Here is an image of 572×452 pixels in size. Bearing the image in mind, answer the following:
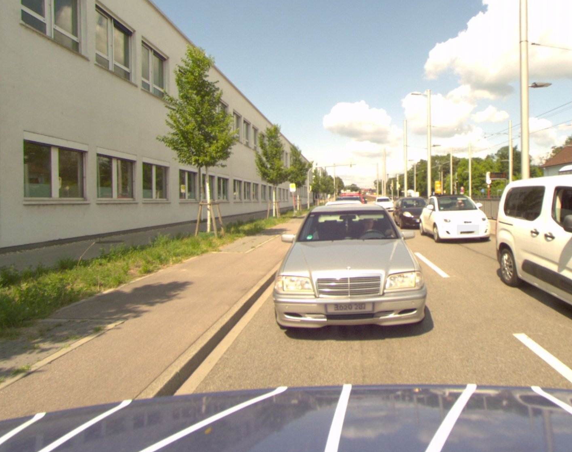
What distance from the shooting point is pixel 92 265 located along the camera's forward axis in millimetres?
9136

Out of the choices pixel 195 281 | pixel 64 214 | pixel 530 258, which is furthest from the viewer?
pixel 64 214

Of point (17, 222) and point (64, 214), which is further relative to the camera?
point (64, 214)

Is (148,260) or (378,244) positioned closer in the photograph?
(378,244)

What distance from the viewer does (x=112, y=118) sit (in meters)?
14.2

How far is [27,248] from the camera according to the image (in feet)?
36.3

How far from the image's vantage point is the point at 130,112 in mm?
15284

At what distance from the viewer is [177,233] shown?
16.4 metres

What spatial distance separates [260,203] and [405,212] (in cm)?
2135

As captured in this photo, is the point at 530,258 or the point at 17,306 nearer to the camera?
the point at 530,258

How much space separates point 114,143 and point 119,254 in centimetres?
610

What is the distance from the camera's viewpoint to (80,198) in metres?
13.2

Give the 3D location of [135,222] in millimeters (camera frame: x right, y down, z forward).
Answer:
(-5724, -195, 15776)

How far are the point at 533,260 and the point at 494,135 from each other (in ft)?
76.0

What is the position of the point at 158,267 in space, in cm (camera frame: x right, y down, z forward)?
(-259, 86, 851)

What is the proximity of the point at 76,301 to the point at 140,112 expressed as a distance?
460 inches

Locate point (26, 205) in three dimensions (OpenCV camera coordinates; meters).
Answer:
(-6.72, -0.60, 11.14)

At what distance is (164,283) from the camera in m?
7.29

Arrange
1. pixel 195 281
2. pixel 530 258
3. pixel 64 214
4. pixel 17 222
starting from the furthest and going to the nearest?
1. pixel 64 214
2. pixel 17 222
3. pixel 195 281
4. pixel 530 258

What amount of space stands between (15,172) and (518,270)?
11.8 metres

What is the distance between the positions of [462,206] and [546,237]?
8914 mm

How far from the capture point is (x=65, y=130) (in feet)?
39.9

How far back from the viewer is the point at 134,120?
1558cm
